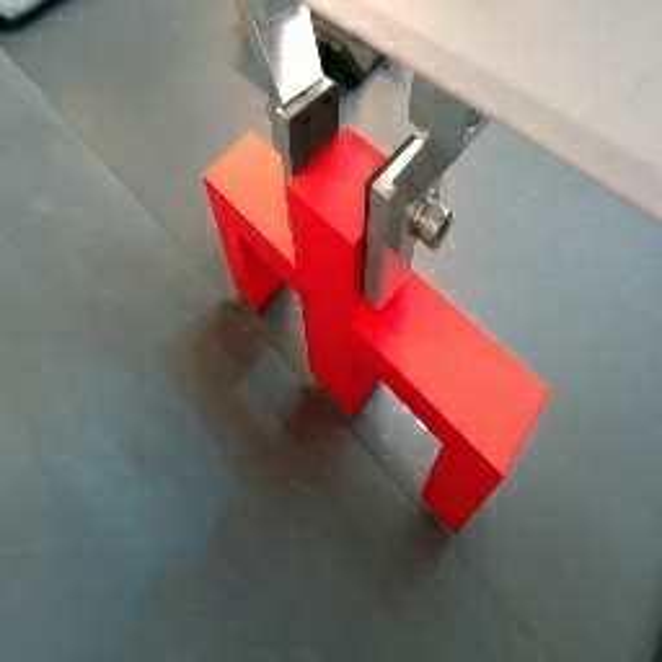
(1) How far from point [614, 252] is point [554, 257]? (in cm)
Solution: 3.8
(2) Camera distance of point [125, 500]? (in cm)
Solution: 11.7
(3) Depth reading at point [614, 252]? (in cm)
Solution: 25.3
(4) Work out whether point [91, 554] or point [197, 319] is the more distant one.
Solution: point [197, 319]
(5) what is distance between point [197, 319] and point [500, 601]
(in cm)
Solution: 17.4
